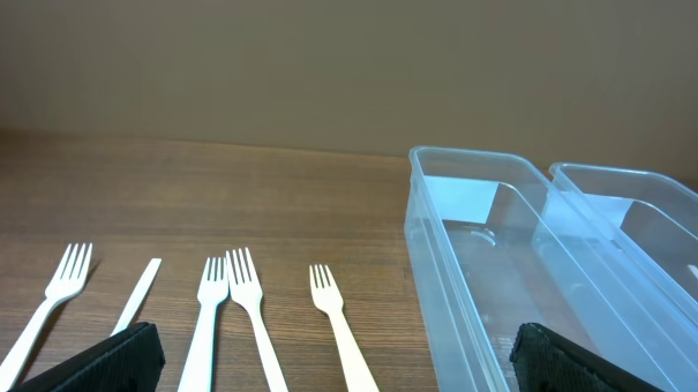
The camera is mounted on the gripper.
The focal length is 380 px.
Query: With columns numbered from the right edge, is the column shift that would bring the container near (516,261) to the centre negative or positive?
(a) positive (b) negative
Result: (a)
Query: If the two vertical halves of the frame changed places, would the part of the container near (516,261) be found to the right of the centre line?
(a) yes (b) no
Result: (b)
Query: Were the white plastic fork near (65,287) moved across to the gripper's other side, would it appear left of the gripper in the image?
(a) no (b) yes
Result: (a)
